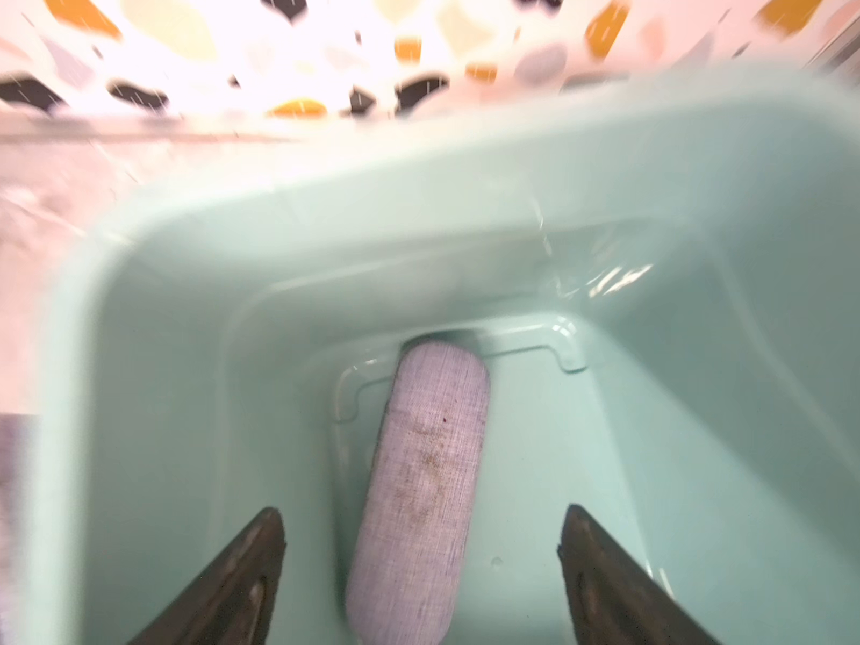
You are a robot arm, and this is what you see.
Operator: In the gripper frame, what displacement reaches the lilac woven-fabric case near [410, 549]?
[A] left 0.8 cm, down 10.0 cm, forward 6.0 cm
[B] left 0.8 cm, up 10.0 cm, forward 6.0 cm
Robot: [A] left 0.8 cm, down 10.0 cm, forward 6.0 cm
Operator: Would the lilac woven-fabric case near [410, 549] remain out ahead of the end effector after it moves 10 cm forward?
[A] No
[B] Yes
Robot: [A] No
